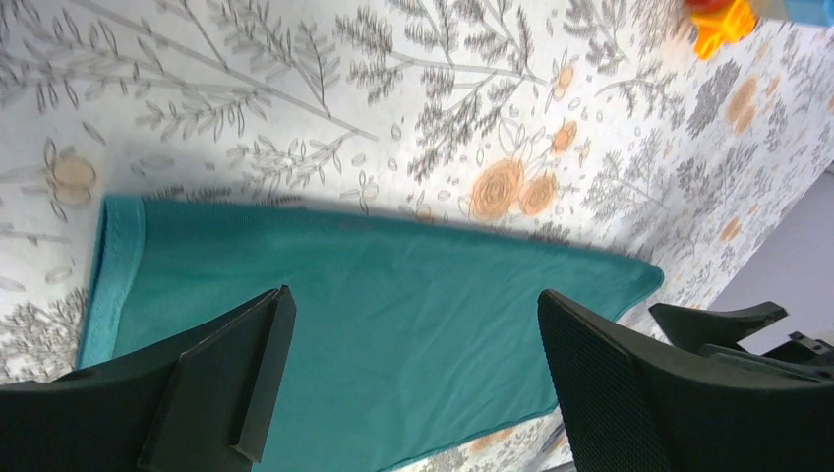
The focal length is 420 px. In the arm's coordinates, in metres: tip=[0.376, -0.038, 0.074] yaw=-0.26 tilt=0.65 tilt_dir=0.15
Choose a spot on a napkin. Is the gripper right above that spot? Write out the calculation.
Napkin: pixel (392, 334)
Spot straight below the gripper: (337, 217)
Error right in the image ≈ 0.026 m
Error up in the image ≈ -0.095 m
Image right, in the arm's axes = (cos(yaw), sin(yaw)) = (cos(-0.26), sin(-0.26)) = (0.966, -0.257)
Image up, in the arm's axes = (-sin(yaw), cos(yaw)) = (0.257, 0.966)
Move = error right * image right + error up * image up = 0.026 * (0.966, -0.257) + (-0.095) * (0.257, 0.966) = (0.001, -0.098) m
New position = tip + move = (0.376, -0.038) + (0.001, -0.098) = (0.377, -0.136) m
Length of the move = sqrt(0.001^2 + (-0.098)^2) = 0.098 m
Lined up (within 0.02 m)? 0.098 >= 0.02, so no
